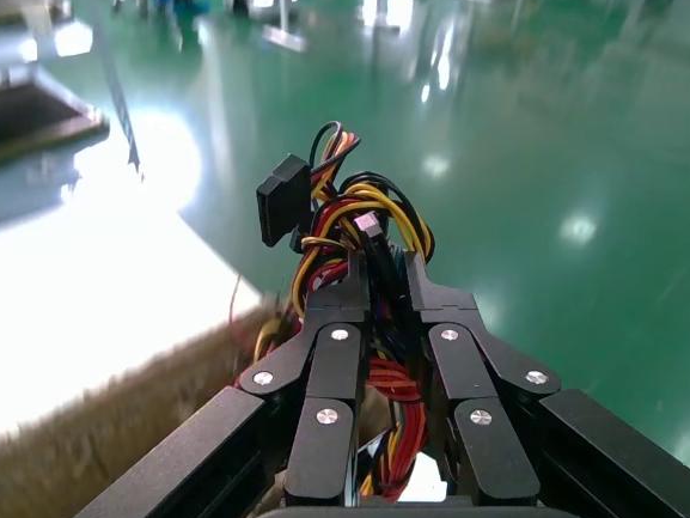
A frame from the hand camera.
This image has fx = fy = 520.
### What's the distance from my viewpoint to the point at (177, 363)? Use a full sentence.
The estimated depth of the point at (177, 363) from the camera is 34.5 cm.

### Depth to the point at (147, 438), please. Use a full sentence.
The depth of the point at (147, 438) is 34.6 cm.

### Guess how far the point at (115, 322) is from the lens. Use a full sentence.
The camera is separated from the point at (115, 322) by 73.5 cm.

